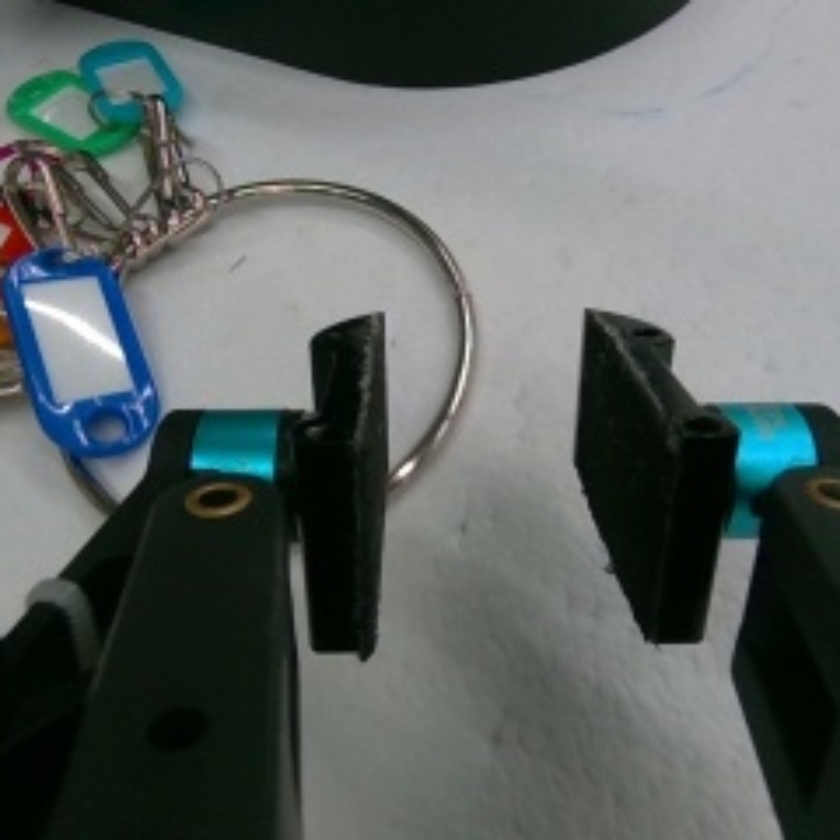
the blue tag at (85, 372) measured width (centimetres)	2
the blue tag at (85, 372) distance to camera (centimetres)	14
